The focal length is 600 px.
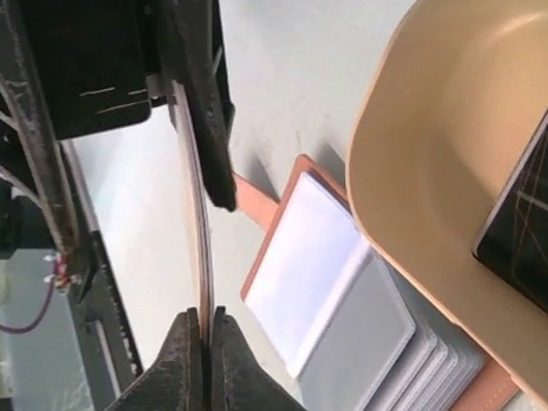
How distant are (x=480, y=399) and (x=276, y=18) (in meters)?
0.244

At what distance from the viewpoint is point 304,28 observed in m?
0.347

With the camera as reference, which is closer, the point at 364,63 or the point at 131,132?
the point at 364,63

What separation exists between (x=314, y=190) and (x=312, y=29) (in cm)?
9.3

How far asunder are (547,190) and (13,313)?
96.3cm

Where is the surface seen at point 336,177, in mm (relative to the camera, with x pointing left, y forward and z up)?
(-32, 319, 14)

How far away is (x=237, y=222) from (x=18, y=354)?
70.5 centimetres

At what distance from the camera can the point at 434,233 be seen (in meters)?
0.244

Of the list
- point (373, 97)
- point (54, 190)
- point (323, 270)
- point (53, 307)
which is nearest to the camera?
point (54, 190)

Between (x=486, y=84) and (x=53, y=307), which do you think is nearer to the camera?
(x=486, y=84)

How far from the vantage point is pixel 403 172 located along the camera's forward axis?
25.5 centimetres

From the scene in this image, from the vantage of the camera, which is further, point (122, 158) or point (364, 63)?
point (122, 158)

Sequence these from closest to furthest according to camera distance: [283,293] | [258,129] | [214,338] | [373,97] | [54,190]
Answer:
[214,338]
[54,190]
[373,97]
[283,293]
[258,129]

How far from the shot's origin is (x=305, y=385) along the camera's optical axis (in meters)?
0.302

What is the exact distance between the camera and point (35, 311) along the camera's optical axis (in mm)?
844

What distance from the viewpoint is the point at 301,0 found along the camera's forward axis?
1.155ft

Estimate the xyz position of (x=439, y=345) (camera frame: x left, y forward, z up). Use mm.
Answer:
(-62, 230, -53)

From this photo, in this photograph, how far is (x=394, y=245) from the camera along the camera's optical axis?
23.1cm

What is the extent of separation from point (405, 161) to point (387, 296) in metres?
0.056

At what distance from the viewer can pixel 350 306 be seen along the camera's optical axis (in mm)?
279

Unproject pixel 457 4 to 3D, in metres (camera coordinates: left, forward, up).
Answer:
(-0.063, 0.221, 0.069)

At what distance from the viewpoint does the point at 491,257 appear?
224 mm

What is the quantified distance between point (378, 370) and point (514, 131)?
4.16 inches
